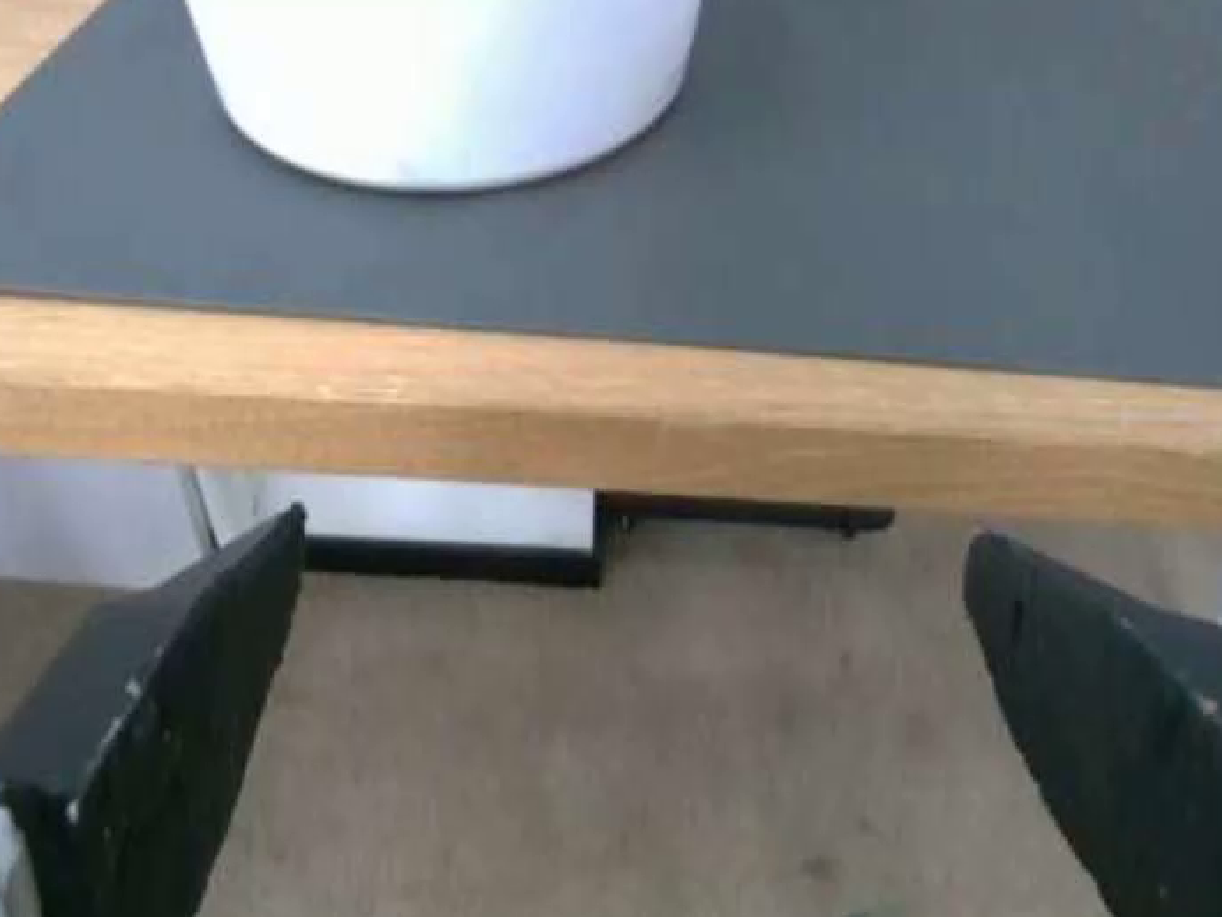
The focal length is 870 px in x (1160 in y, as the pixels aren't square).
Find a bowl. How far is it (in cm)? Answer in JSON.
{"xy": [444, 45], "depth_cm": 27.7}
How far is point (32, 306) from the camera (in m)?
0.281
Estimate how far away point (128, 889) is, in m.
0.086
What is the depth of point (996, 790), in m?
1.078
